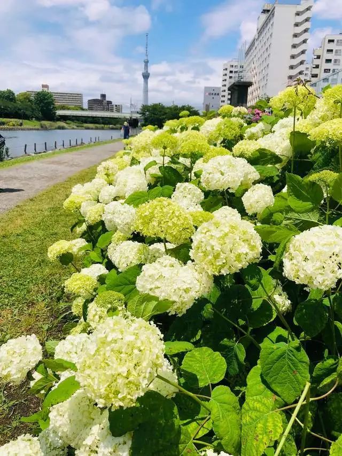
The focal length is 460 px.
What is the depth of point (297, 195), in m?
1.112
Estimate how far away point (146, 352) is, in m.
1.042
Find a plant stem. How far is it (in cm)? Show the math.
Pixel: (292, 419)
Edges: (276, 455), (309, 383)
Apparent size = √((309 − 276)² + (455 − 383)²) = 79 px
True size ≈ 18.1 cm
Depth = focal length × true size / apparent size = 460 × 18.1 / 79 = 105.4 cm
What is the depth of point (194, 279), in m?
1.083
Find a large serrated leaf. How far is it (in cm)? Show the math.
Pixel: (285, 369)
Edges: (277, 343), (294, 400)
Apparent size = √((294 − 277)² + (400 − 343)²) = 59 px
True size ≈ 13.7 cm
Depth = focal length × true size / apparent size = 460 × 13.7 / 59 = 106.8 cm
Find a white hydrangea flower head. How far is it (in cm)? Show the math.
Pixel: (121, 361)
Edges: (94, 400), (146, 321)
Apparent size = √((146 − 94)² + (400 − 321)²) = 95 px
True size ≈ 21.4 cm
Depth = focal length × true size / apparent size = 460 × 21.4 / 95 = 103.6 cm
